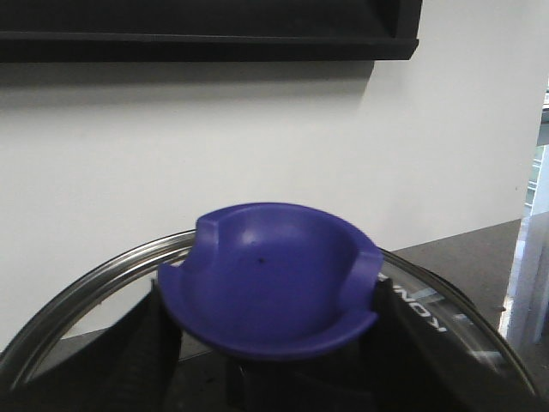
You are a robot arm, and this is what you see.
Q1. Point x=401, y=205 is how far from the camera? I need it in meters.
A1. 0.661 m

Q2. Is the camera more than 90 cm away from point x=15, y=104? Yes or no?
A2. no

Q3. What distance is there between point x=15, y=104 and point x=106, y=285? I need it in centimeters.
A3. 30.4 cm

